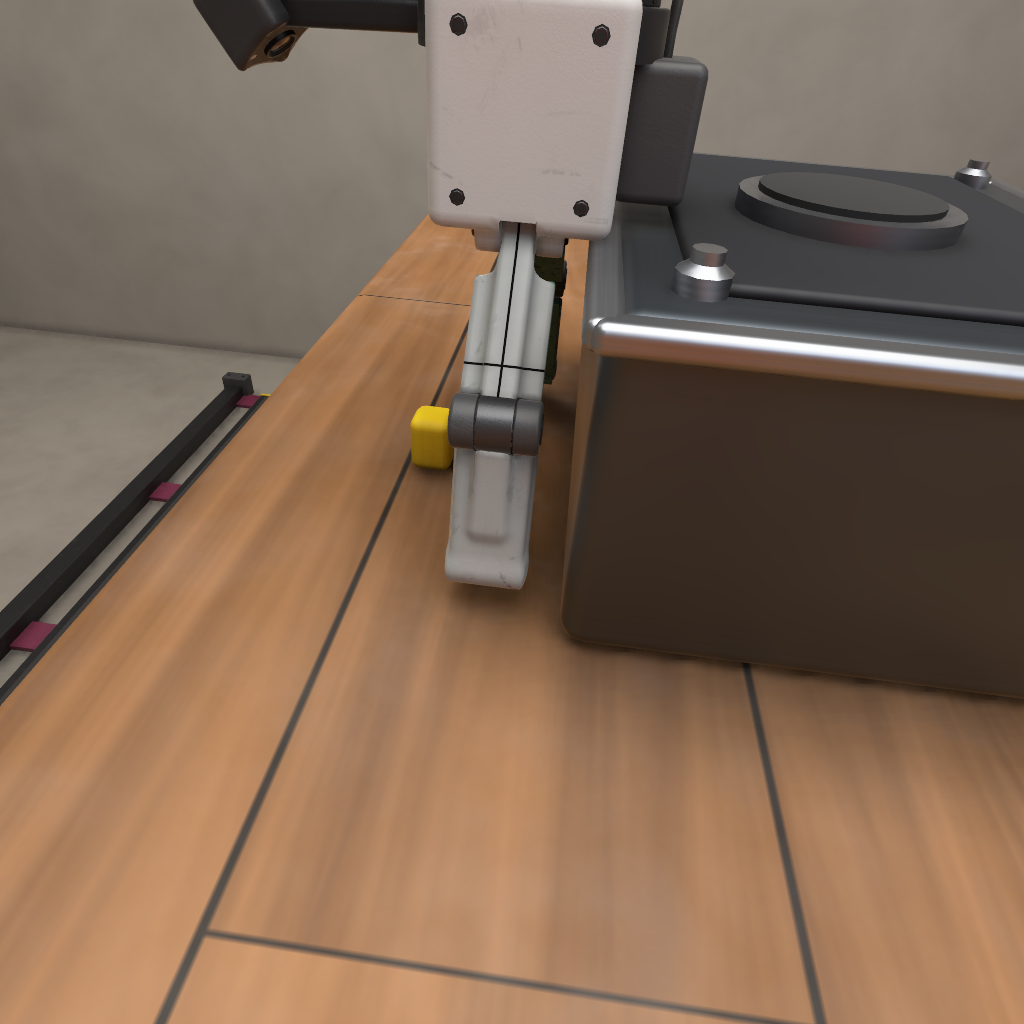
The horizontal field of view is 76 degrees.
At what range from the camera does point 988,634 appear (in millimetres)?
183

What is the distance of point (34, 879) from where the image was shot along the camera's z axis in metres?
0.146

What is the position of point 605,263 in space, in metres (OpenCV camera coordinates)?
(0.024, -0.064, 0.169)

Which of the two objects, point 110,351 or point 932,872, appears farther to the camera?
point 110,351

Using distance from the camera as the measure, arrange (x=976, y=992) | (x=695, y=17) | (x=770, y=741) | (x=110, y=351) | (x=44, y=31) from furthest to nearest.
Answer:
(x=110, y=351) → (x=44, y=31) → (x=695, y=17) → (x=770, y=741) → (x=976, y=992)

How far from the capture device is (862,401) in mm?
146

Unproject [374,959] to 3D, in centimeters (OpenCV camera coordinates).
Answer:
(-2.9, 9.4, 13.8)

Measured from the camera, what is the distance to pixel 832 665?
19.7 centimetres

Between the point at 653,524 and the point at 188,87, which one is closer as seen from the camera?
the point at 653,524

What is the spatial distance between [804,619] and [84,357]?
2.391 meters

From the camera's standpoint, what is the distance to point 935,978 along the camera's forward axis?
0.464ft

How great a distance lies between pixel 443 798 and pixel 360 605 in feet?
0.239

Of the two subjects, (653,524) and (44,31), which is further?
(44,31)

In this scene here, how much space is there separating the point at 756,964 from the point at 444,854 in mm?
72

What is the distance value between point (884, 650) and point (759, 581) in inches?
1.83

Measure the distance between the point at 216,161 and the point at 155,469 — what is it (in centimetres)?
89.3

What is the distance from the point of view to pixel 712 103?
158.4cm

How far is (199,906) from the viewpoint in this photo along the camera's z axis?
144 millimetres

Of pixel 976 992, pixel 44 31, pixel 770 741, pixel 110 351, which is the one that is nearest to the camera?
pixel 976 992

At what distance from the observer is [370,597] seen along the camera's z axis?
220 millimetres

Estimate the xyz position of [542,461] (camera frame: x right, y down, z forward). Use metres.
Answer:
(0.013, -0.022, 0.291)

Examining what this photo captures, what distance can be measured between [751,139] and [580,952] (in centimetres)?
188.1

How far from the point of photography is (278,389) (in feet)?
1.081
